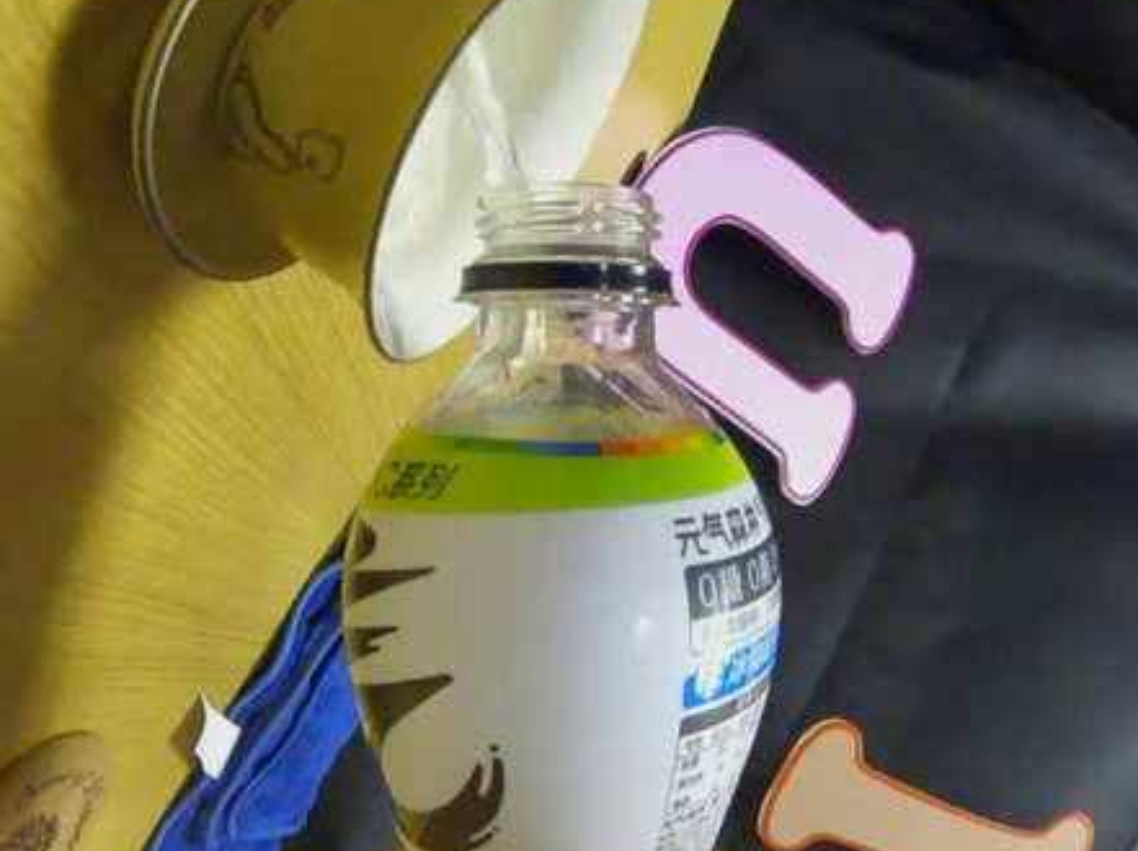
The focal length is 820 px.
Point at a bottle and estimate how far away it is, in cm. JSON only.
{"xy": [563, 599], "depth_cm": 9.1}
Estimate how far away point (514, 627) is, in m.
0.092
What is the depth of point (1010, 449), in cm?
71.7
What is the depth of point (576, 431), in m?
0.097
